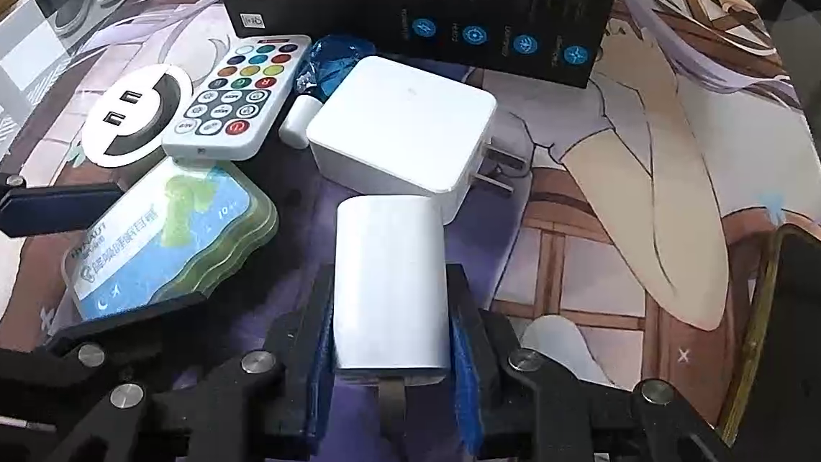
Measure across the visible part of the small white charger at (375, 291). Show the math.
Physical size ≈ 2.6 cm
Edges: (333, 293), (447, 288)
Apparent size = √((447 - 333)² + (293 - 288)²) = 114 px
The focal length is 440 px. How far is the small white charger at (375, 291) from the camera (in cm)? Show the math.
Distance from the camera = focal length · physical size / apparent size = 440 · 2.6 / 114 = 10.0 cm
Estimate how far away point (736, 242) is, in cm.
13.3
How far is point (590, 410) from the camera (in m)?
0.067
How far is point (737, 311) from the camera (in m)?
0.118
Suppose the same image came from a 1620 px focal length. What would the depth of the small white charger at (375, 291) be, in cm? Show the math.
Distance from the camera = focal length · physical size / apparent size = 1620 · 2.6 / 114 = 36.9 cm
